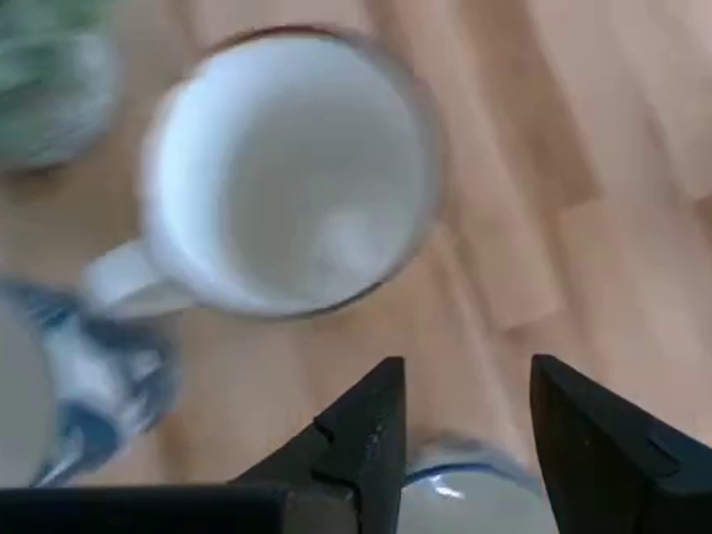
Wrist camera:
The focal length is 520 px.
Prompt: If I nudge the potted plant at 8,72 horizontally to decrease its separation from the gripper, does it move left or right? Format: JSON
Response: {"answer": "right"}

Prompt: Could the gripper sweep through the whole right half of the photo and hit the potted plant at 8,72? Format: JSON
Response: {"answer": "no"}

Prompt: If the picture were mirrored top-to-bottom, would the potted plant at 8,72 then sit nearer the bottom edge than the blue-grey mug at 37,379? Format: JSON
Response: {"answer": "yes"}

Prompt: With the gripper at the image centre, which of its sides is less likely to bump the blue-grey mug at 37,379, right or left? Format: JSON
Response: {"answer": "right"}

